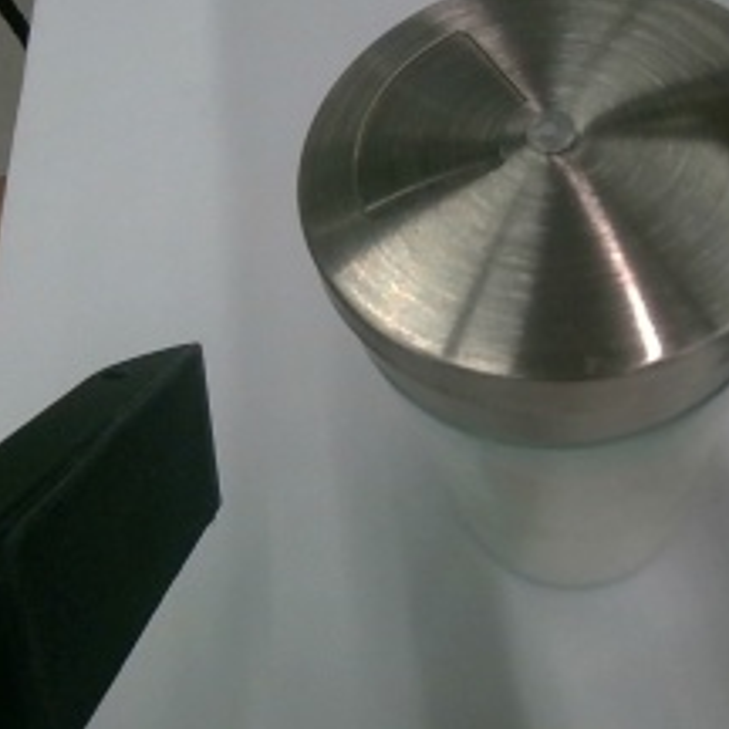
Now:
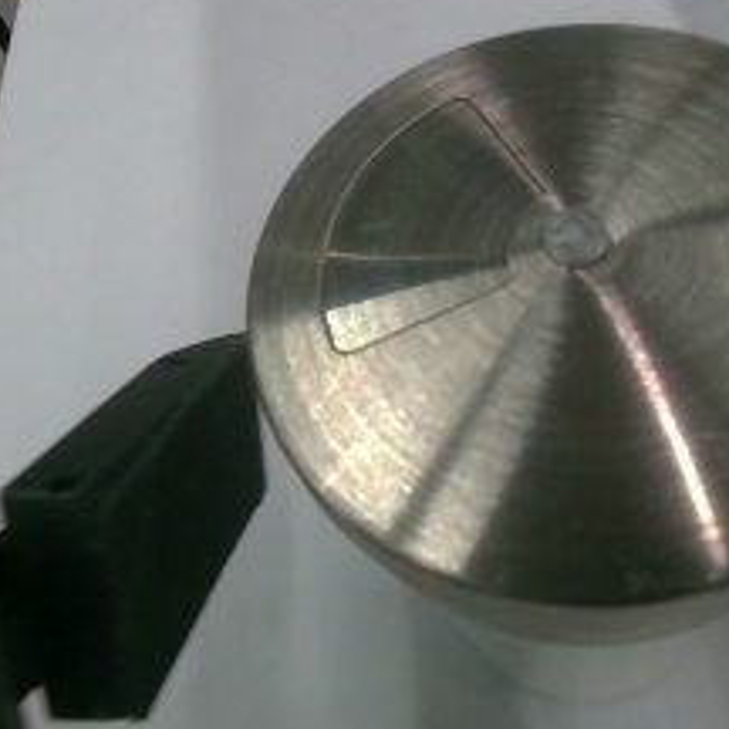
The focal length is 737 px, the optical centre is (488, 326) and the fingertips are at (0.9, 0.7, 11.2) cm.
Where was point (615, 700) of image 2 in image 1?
[609, 581]
